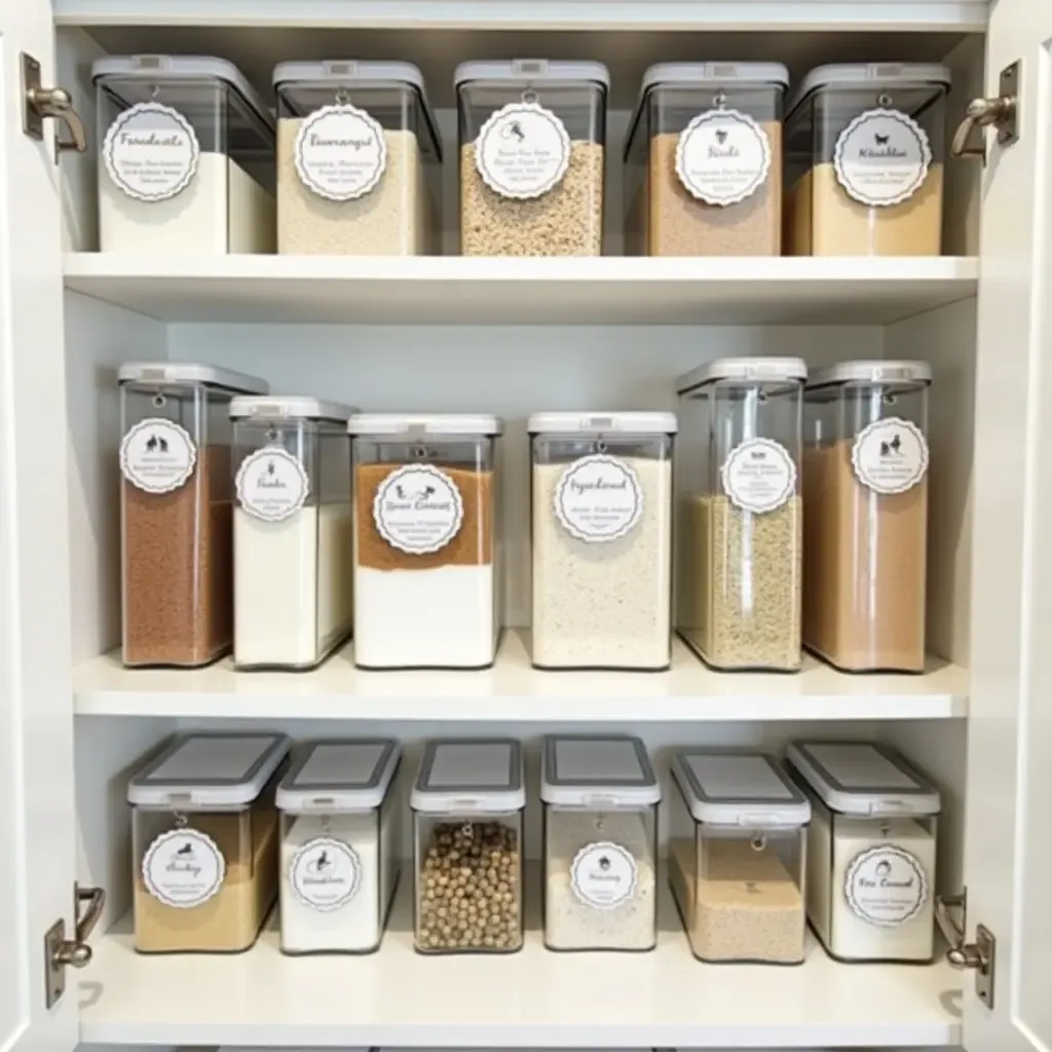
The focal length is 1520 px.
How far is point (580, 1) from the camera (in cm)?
113.6
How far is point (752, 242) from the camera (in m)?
1.165
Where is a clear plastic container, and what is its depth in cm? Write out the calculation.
Pixel: (741, 514)
Edge pixels: (741, 358), (741, 667)
Span in the image = 667 − 358 = 309 px
True span ≈ 24.4 cm
Distance from the camera = focal length × true span / span in the image = 1520 × 24.4 / 309 = 120.0 cm
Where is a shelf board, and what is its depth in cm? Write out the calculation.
Pixel: (524, 291)
Edge pixels: (70, 284), (972, 291)
Span in the image = √((972 − 70)² + (291 − 284)²) = 902 px
True span ≈ 70.2 cm
Distance from the camera = focal length × true span / span in the image = 1520 × 70.2 / 902 = 118.3 cm
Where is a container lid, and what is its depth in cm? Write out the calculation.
Pixel: (209, 772)
Edge pixels: (128, 790), (287, 752)
Span in the image = √((287 − 128)² + (790 − 752)²) = 163 px
True span ≈ 13.4 cm
Distance from the camera = focal length × true span / span in the image = 1520 × 13.4 / 163 = 125.0 cm
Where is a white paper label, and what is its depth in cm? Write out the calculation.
Pixel: (150, 151)
Edge pixels: (138, 103), (164, 200)
Span in the image = √((164 − 138)² + (200 − 103)²) = 100 px
True span ≈ 7.6 cm
Distance from the camera = focal length × true span / span in the image = 1520 × 7.6 / 100 = 115.5 cm
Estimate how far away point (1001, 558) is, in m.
1.097
